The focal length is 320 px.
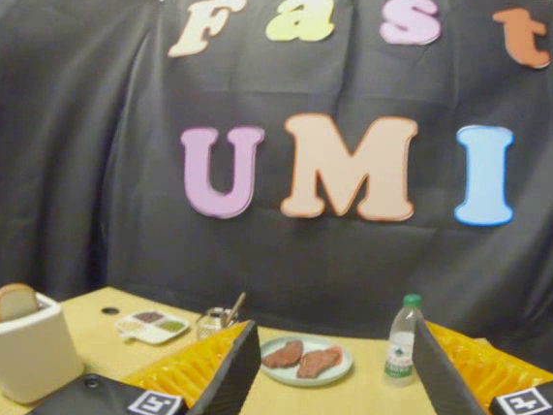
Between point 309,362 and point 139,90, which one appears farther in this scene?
point 139,90

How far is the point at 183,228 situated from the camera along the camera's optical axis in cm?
100.1

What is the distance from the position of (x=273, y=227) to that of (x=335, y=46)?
662mm

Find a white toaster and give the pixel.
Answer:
[19, 355]

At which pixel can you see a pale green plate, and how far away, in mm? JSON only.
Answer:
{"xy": [341, 371], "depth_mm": 535}

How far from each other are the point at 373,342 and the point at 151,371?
0.728m

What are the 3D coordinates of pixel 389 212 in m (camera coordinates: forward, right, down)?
(0.803, 0.298, 0.017)

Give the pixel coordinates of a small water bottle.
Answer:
[401,339]

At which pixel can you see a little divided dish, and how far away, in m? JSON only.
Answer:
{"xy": [152, 327], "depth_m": 0.683}

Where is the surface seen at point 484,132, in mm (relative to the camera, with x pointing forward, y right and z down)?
(728, 572, -247)

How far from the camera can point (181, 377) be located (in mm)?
94

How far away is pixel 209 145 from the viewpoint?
96.6 centimetres

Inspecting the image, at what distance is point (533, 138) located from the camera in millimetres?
683

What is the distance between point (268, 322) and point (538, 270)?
839 mm

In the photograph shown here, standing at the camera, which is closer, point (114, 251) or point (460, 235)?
point (460, 235)

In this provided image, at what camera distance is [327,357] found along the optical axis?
60.0 centimetres

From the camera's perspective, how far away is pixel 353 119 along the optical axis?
0.839 metres

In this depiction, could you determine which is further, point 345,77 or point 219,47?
point 219,47

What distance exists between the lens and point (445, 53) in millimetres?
758

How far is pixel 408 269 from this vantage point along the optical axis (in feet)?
2.589

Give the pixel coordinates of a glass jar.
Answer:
(215, 320)

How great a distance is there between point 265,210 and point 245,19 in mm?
779
